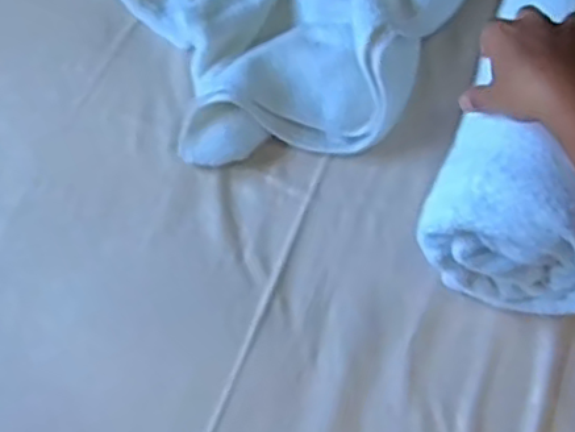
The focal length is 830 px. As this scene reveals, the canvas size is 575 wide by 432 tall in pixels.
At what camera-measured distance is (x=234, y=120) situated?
686mm

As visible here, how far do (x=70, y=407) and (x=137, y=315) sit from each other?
0.08 metres

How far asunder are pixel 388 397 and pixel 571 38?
0.28 metres

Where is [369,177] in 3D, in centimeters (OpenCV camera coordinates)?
(6.8, -3.3, 68.0)

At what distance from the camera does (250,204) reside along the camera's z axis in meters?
0.68

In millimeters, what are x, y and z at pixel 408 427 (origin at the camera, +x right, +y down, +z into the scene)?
(86, 147, 591)

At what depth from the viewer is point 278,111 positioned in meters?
0.69

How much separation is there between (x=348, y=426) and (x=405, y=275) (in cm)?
12.2

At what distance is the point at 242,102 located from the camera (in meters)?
0.68

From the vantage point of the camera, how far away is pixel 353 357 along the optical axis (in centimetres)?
61.5

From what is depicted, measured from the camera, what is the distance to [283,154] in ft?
2.30

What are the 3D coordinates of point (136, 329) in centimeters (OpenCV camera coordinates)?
(-11.2, 8.4, 63.8)

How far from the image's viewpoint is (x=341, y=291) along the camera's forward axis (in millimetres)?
636

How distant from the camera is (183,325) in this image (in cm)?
63.8

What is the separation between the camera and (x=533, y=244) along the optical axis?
1.697 ft
